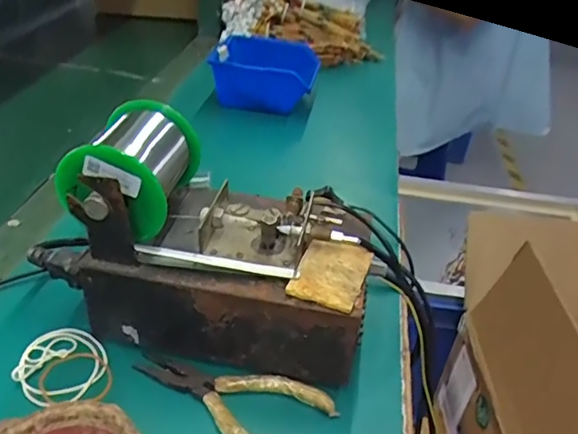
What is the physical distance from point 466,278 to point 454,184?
1.331ft

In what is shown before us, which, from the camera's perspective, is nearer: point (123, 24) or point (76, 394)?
point (76, 394)

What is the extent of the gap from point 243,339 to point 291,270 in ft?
0.182

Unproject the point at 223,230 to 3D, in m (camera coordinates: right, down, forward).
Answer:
(-0.045, 0.009, 0.372)

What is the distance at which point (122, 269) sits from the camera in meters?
0.339

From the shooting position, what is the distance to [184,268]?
338 millimetres

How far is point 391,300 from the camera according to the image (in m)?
0.439

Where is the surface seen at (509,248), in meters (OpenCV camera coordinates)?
(0.377, 0.054, 0.933)

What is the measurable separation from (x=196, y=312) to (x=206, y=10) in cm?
68.8

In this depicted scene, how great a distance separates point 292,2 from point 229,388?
696 millimetres

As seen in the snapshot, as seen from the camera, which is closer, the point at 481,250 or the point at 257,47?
the point at 257,47

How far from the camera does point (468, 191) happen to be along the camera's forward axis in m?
1.317

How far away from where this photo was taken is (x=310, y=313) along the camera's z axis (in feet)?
1.063

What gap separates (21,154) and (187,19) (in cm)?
43.3

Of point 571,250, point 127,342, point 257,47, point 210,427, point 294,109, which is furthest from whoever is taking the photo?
point 571,250

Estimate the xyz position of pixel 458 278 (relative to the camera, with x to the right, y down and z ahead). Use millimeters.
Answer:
(324, 117, 1043)

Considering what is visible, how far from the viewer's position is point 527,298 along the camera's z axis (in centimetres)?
70.6

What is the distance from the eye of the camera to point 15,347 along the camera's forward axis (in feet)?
1.204

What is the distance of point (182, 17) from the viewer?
912 mm

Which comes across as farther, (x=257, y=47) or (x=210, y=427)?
(x=257, y=47)

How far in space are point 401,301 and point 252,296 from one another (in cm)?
15.0

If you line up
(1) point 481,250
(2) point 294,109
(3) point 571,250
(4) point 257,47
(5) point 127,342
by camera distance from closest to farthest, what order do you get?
(5) point 127,342 < (2) point 294,109 < (4) point 257,47 < (1) point 481,250 < (3) point 571,250

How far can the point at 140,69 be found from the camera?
3.356 feet
